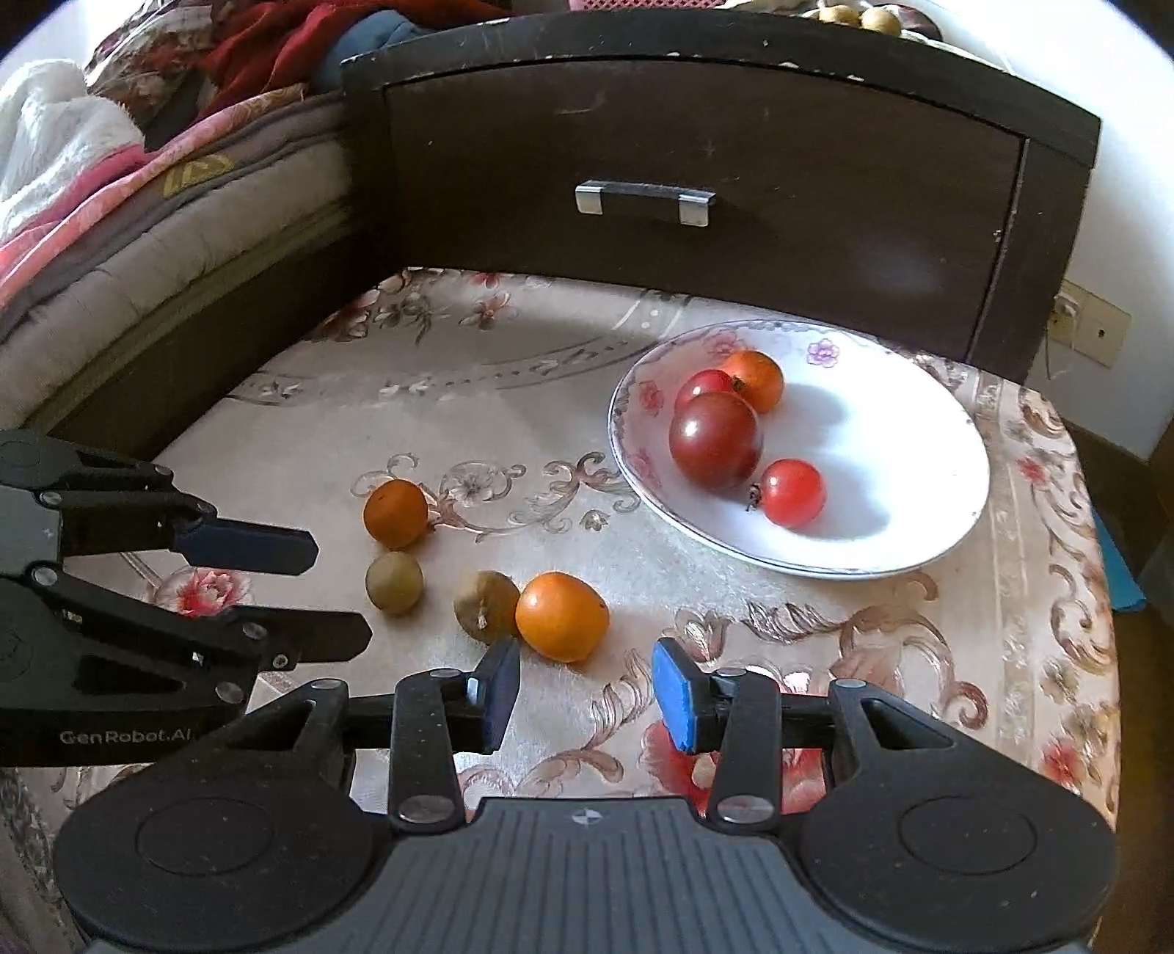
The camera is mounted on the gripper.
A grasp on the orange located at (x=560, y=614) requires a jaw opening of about 3 cm.
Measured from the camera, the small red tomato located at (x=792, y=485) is 21 cm away.
